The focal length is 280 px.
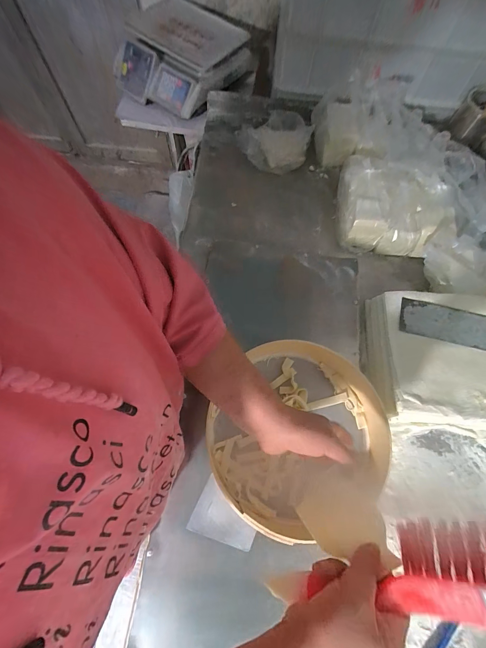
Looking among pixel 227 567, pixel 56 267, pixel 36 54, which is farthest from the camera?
pixel 36 54

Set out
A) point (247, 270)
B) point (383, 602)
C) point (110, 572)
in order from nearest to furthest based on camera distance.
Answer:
1. point (110, 572)
2. point (383, 602)
3. point (247, 270)

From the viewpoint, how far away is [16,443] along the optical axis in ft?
0.461

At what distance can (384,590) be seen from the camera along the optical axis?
0.797 ft

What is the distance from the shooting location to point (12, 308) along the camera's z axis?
0.463ft

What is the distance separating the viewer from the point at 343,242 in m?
0.681

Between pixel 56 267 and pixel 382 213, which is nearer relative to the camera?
pixel 56 267

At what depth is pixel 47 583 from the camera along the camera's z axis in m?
0.168

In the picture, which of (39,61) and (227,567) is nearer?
(227,567)

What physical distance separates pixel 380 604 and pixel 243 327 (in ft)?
1.556

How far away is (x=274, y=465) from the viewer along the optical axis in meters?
0.481

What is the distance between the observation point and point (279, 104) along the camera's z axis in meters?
0.644

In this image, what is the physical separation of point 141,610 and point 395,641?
1.231ft

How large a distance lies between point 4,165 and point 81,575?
0.253 metres

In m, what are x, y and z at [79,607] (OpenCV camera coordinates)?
(-0.109, 0.189, 0.187)

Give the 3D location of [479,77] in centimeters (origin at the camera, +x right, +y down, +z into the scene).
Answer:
(62.2, -64.9, 74.0)

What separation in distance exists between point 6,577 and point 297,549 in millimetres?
411

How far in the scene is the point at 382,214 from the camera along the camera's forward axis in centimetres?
64.3

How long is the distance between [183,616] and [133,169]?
1.753 meters

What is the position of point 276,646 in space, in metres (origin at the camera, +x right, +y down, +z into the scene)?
(0.027, 0.265, 0.231)

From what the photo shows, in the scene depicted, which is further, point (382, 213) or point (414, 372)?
point (382, 213)

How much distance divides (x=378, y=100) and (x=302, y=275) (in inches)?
21.38

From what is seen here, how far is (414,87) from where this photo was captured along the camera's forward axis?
0.769 meters
